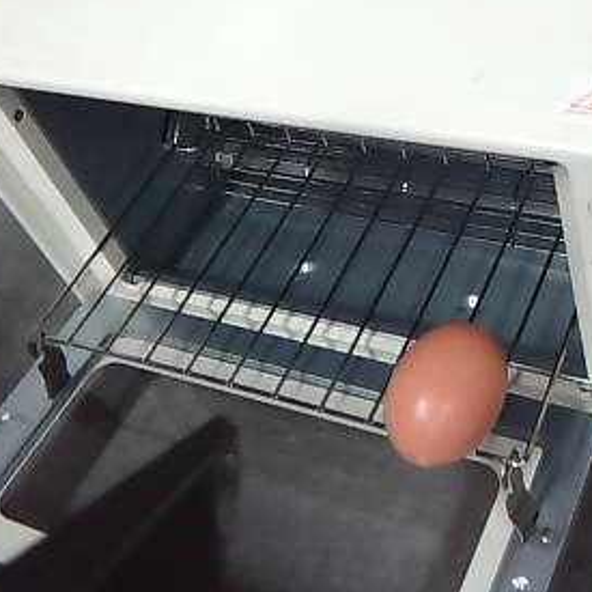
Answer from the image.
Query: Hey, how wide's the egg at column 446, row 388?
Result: Approx. 5.7 cm.
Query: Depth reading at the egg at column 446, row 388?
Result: Approx. 37.4 cm.
